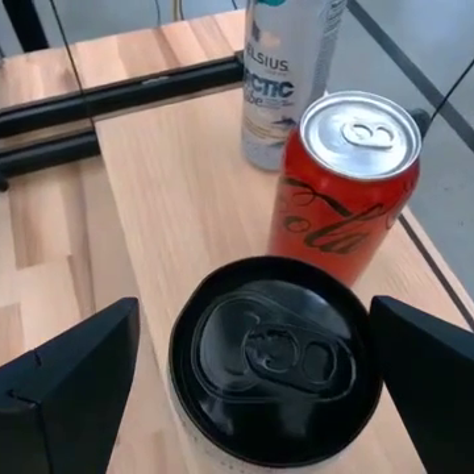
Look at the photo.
**At a constant speed, which of the black-topped can at (277, 362) or the red cola can at (344, 178) would the camera reach sooner if heading straight for it?**
the black-topped can

**Would the pale can at (289, 59) need a longer hook than the black-topped can at (277, 362) to pull it in to the camera?**
yes

**If you index the photo as a matrix with rows counted from the top, does the red cola can at (344, 178) sit in an earlier row than the black-topped can at (277, 362)?**
yes

